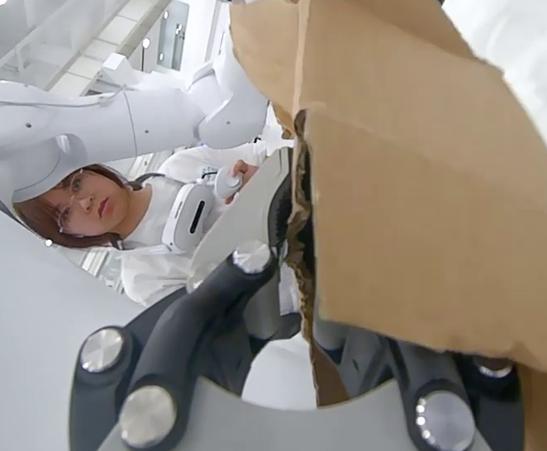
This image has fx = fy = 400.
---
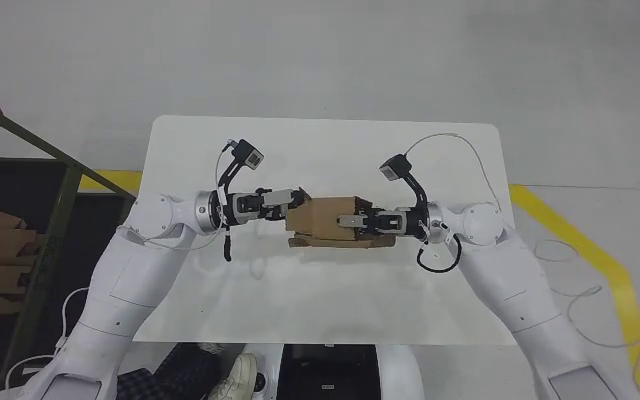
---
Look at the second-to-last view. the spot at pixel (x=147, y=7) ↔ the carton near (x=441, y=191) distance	665cm
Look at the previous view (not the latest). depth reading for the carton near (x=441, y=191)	8cm
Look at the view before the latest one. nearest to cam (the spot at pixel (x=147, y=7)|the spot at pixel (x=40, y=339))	The spot at pixel (x=40, y=339)
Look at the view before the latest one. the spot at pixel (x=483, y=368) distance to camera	7cm
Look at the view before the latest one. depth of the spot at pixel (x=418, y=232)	7cm
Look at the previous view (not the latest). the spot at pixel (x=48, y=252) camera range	41cm
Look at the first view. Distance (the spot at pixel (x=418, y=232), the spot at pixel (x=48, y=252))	41cm
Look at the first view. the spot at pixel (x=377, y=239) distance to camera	7cm
